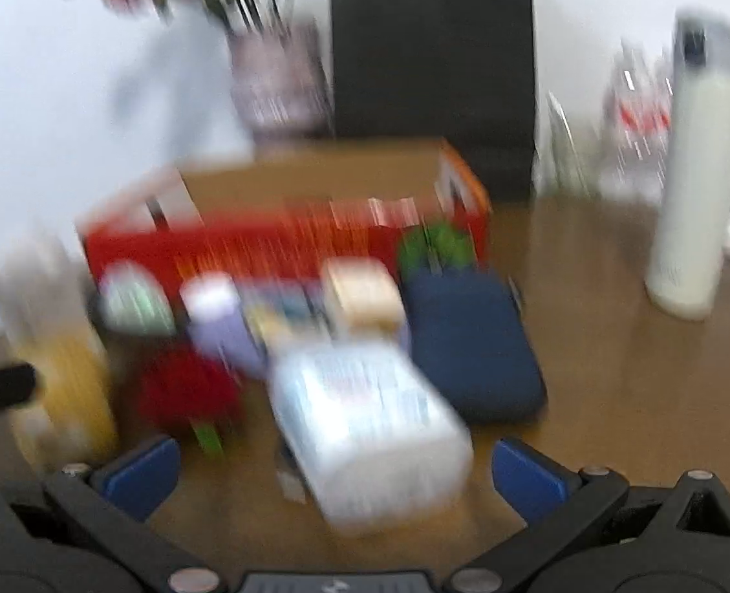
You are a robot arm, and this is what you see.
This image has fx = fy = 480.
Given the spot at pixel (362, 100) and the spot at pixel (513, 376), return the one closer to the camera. the spot at pixel (513, 376)
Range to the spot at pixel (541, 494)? 9.8 cm
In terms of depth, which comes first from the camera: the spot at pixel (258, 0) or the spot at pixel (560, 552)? the spot at pixel (560, 552)
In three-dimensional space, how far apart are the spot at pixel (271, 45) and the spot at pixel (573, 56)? 40.3 cm
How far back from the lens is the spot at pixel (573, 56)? 56.0 cm
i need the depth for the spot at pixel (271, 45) 54.3 cm
